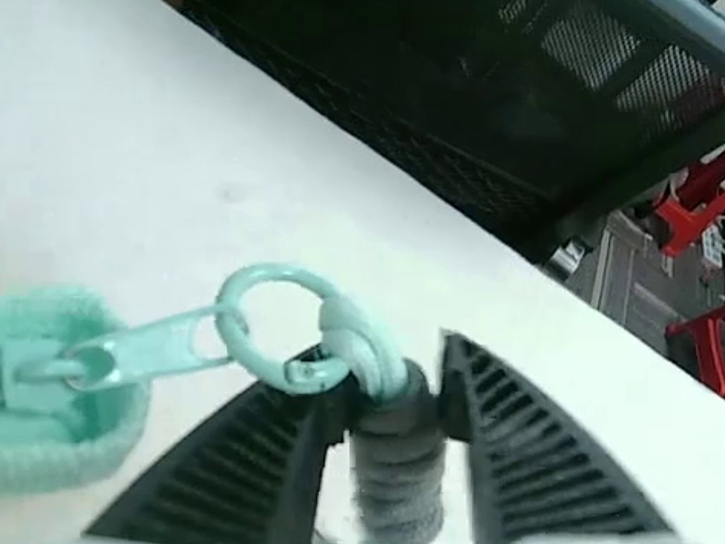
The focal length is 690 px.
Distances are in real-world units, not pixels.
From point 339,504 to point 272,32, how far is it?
0.421 metres

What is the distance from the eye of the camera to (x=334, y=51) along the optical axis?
0.580 m

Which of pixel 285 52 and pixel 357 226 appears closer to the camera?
pixel 357 226

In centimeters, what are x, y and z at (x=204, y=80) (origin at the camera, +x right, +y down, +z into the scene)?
(-9.8, -11.9, 43.5)

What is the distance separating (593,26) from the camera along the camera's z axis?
43.7 centimetres

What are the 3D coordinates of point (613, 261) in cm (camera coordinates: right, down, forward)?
(67.7, -2.8, 182.2)

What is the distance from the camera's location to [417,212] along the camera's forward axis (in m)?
0.459

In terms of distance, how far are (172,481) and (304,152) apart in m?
0.361

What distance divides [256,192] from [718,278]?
195.9 cm

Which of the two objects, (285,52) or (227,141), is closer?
(227,141)

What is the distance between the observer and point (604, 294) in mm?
1720

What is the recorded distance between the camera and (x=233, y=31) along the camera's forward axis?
24.62 inches

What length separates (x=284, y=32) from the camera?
0.594 meters

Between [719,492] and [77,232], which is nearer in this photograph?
[77,232]

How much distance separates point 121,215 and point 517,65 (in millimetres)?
302

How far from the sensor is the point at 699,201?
1942 mm

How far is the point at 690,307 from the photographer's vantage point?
6.101ft

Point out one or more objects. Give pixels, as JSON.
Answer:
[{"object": "black mesh rack", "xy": [491, 80]}, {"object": "zip slider", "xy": [78, 367]}]
